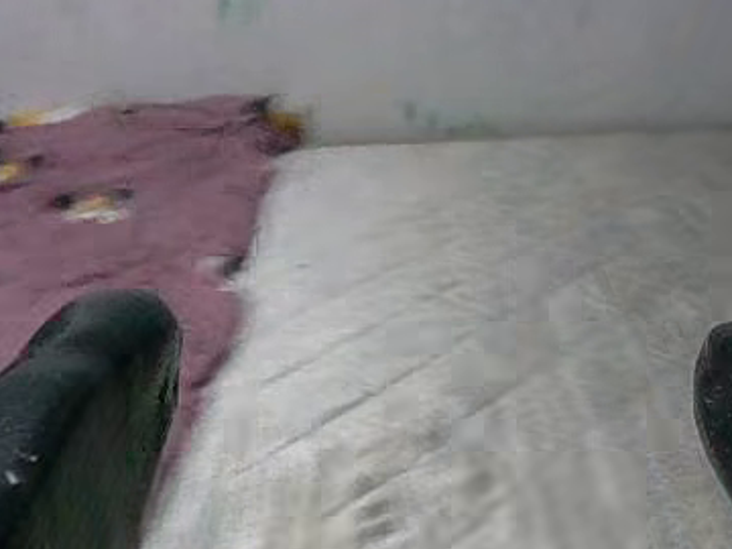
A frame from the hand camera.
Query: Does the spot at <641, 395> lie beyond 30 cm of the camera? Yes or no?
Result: Yes.
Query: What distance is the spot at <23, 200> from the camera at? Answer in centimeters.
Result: That's 123.2 cm.
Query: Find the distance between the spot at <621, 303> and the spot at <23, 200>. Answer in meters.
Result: Straight line: 0.862 m.
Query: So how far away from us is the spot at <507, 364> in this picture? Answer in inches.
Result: About 32.4 in.
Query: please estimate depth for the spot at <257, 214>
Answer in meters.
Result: 1.201 m from the camera.
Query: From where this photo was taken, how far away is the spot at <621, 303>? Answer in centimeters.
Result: About 91.4 cm.
